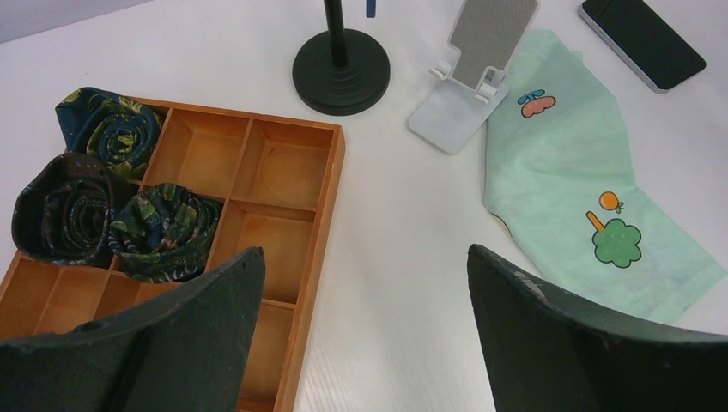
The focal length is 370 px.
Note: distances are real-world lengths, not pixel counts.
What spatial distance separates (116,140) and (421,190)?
30.9cm

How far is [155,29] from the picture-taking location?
1.511 feet

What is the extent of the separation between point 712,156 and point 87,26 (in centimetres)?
74.5

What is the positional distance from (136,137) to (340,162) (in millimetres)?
201

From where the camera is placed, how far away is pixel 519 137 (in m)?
0.359

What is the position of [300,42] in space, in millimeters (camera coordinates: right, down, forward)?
(-84, -200, 447)

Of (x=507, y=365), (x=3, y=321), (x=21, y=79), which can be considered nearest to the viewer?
(x=507, y=365)

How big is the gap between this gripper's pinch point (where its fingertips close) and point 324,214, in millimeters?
194

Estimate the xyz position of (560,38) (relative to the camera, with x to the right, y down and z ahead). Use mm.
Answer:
(228, -203, 440)

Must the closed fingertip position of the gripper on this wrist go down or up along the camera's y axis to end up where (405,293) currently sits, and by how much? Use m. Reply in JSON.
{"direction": "down", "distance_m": 0.063}

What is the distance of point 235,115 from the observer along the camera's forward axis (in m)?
0.357

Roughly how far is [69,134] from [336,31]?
27.2cm

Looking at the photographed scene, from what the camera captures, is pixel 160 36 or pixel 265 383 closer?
pixel 265 383

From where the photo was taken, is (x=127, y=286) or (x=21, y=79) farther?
(x=21, y=79)

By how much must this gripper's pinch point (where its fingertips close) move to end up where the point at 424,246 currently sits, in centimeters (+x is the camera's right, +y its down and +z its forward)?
(5.6, 2.0, 21.5)

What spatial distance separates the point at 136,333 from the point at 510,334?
0.296ft

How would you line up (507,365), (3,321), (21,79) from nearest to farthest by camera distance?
(507,365) → (3,321) → (21,79)

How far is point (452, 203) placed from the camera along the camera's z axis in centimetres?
37.7

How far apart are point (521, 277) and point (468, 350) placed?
0.259 meters

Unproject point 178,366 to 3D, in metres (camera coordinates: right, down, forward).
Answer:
(-0.042, 0.035, 0.081)

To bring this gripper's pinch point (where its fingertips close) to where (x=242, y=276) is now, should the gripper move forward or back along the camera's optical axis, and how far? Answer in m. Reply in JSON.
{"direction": "back", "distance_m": 0.027}

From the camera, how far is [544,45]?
1.350ft

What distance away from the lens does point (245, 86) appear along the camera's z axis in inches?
16.91

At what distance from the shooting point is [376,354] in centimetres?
33.4

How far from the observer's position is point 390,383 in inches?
12.87

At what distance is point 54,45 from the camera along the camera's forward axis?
456 millimetres

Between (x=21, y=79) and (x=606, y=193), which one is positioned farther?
(x=21, y=79)
